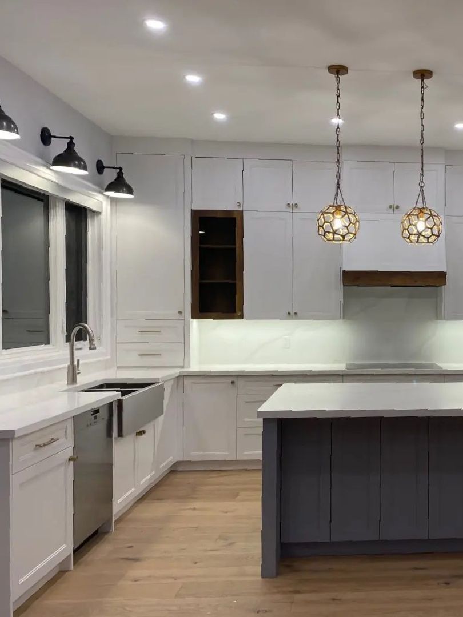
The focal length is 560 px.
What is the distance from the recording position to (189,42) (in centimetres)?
313

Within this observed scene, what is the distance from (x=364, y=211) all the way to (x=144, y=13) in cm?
291

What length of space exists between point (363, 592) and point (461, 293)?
10.9 ft

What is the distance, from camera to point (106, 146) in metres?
4.82

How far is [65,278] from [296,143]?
2.38 meters

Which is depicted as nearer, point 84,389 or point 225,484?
point 84,389

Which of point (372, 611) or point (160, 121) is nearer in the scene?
point (372, 611)

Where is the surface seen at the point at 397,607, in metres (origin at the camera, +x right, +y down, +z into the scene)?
(0.75, 1.34, 2.53)

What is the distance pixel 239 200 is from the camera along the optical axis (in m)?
5.07

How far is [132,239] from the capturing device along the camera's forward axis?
4.93m

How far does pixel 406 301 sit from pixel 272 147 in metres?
1.98

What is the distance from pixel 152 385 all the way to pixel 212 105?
6.96ft

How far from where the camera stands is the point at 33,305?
3953 millimetres

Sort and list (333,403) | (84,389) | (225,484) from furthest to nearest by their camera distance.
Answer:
(225,484) → (84,389) → (333,403)

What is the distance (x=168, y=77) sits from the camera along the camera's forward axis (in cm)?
362

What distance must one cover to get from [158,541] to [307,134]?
3.41 metres

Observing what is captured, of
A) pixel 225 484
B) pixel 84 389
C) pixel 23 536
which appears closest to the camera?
pixel 23 536

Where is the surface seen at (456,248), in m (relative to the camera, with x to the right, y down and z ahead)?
(2.09, -0.55, 5.21)

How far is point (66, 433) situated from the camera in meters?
2.81

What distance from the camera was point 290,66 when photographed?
3420 mm

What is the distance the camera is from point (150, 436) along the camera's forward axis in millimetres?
4160

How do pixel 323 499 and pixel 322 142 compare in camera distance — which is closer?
pixel 323 499

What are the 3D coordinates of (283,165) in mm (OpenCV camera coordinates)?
(476, -1297, 5109)
